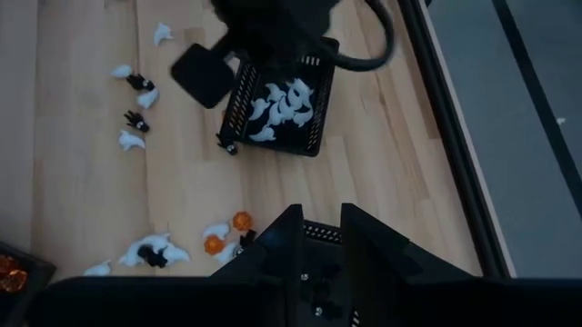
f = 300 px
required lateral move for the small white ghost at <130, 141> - Left
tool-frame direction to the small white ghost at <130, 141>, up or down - Down
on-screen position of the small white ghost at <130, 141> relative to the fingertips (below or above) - Above
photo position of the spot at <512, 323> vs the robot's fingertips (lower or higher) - Lower
